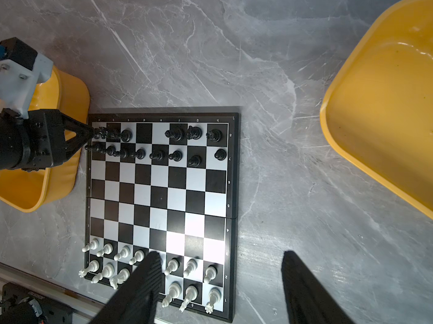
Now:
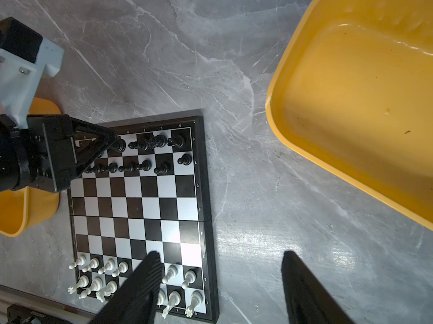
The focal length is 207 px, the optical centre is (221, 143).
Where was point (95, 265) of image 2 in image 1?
[109, 251]
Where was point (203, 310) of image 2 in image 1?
[220, 308]
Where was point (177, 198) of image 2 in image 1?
[206, 193]
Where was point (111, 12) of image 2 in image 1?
out of view
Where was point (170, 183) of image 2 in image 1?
[200, 177]
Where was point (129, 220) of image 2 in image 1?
[151, 209]
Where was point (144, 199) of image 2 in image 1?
[170, 190]
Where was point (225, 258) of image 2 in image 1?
[248, 258]
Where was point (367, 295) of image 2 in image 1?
[390, 309]
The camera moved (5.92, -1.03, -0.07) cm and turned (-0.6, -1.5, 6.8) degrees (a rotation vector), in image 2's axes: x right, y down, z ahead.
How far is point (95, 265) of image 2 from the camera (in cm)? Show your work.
Same point in image 1: (109, 251)
Lens distortion: small, but non-square pixels can throw off triangulation
Depth ≈ 36.1 cm
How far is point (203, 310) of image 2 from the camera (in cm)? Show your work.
Same point in image 1: (220, 308)
Lens distortion: small, but non-square pixels can throw off triangulation
Depth ≈ 30.4 cm
